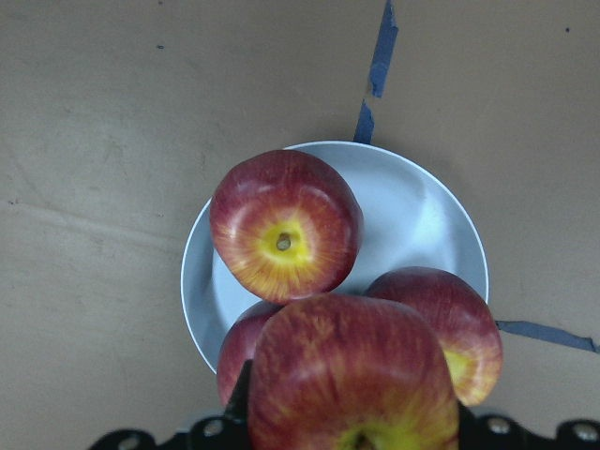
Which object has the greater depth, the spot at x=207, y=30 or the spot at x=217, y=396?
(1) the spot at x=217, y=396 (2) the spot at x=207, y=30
1
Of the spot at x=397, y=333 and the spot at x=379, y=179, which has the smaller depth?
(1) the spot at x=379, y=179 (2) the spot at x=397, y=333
2
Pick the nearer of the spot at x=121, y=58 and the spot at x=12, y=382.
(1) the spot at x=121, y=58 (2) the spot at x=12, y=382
1
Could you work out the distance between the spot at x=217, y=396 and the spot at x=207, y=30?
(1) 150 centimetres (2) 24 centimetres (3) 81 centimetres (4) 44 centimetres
2
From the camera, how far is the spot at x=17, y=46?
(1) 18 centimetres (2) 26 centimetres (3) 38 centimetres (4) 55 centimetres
2
